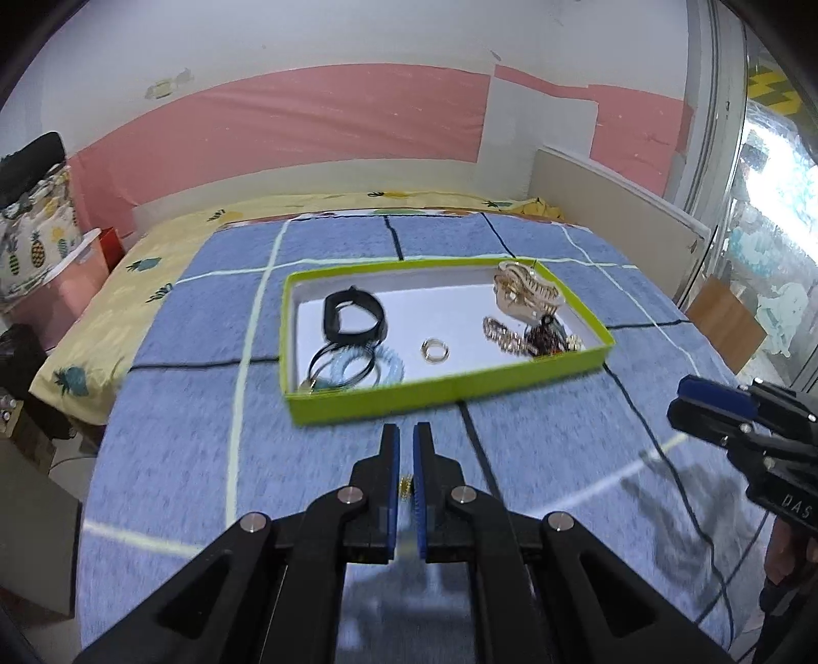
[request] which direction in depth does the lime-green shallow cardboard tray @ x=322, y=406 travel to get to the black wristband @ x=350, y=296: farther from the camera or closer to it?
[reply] farther
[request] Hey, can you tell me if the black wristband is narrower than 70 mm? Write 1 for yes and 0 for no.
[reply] 1
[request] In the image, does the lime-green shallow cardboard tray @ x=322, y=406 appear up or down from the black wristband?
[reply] down
